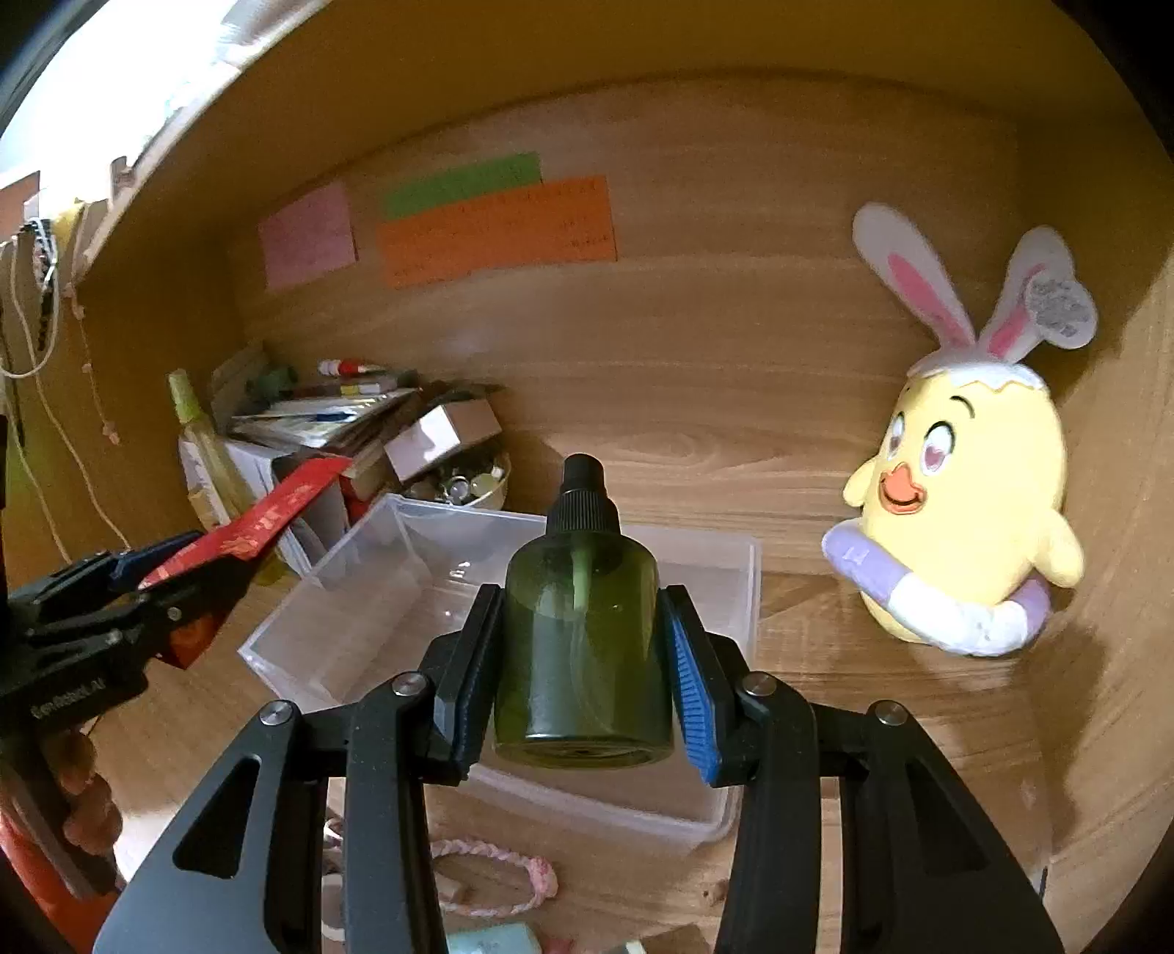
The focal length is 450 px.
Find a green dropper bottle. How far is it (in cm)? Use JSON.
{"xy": [585, 697], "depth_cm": 8.3}
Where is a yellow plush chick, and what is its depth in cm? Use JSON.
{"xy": [960, 494], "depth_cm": 16.8}
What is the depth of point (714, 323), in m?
0.30
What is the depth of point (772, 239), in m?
0.25
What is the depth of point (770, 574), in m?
0.31
